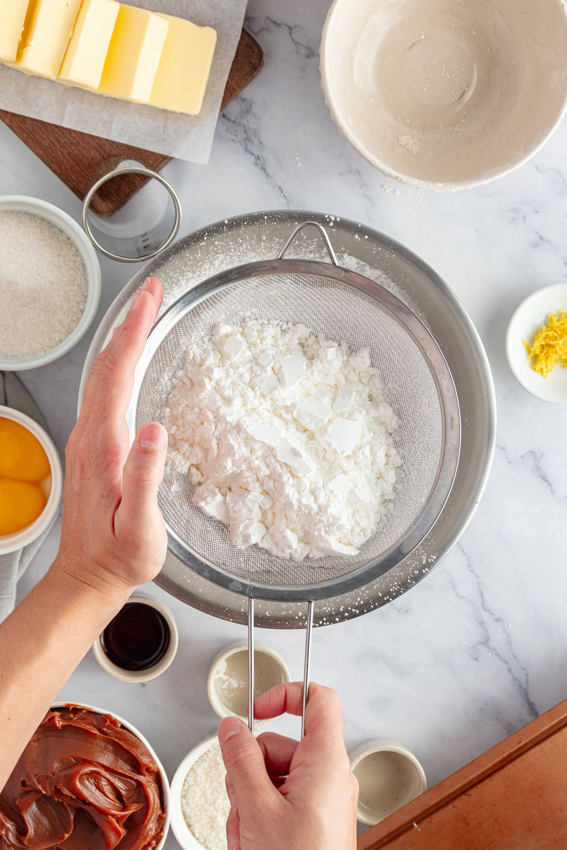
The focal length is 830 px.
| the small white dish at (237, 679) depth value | 58.5 centimeters |
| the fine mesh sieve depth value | 52.2 centimeters |
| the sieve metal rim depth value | 49.6 centimeters |
